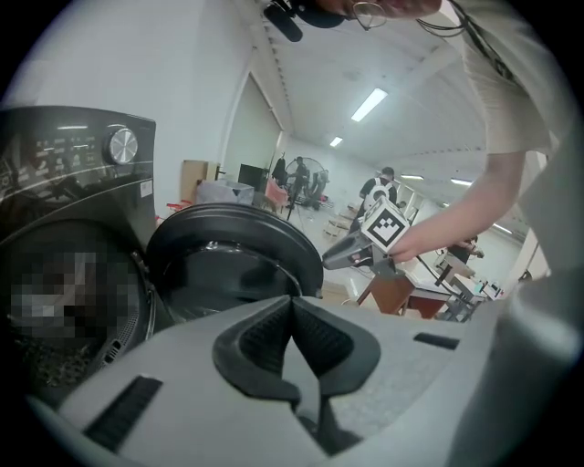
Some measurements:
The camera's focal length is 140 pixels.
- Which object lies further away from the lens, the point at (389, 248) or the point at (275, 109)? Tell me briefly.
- the point at (275, 109)
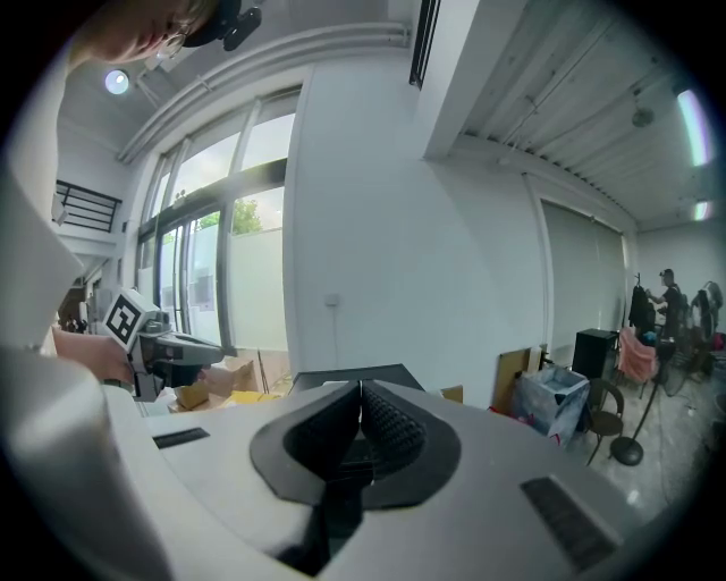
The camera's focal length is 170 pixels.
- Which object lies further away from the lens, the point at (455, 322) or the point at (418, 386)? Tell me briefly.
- the point at (455, 322)
